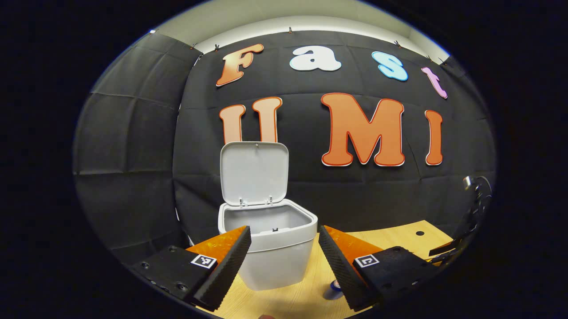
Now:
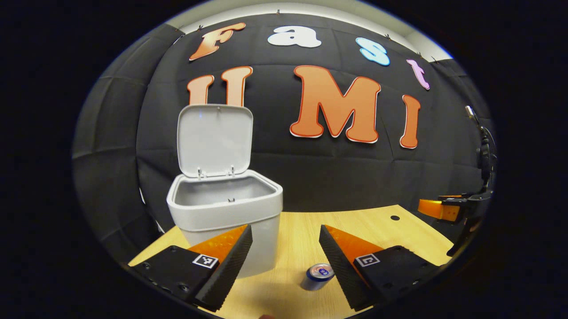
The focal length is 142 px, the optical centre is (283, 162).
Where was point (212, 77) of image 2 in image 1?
[243, 107]
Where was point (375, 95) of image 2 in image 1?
[399, 116]
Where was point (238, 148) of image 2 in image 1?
[276, 179]
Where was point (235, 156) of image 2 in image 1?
[274, 188]
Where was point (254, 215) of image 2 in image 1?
[292, 241]
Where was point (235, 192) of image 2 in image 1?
[272, 218]
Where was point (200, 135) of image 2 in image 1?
[241, 170]
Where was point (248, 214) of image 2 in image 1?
[287, 240]
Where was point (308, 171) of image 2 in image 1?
[340, 196]
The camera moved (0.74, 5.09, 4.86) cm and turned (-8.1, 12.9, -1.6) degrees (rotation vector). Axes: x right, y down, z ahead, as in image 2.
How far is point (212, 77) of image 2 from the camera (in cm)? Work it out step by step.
Match in image 1: (243, 107)
Lens distortion: too large to triangulate
Depth ≈ 49.4 cm
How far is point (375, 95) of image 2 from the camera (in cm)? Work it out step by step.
Match in image 1: (399, 116)
Lens distortion: too large to triangulate
Depth ≈ 47.3 cm
